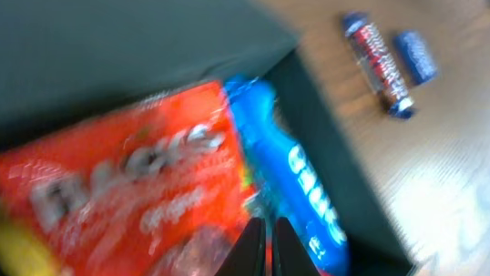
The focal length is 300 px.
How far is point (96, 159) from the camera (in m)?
0.132
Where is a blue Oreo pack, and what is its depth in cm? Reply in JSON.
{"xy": [409, 42], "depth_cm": 41.1}
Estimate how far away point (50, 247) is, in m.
0.116
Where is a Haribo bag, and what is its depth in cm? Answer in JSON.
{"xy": [122, 186], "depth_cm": 13.4}
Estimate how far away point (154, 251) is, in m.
0.131
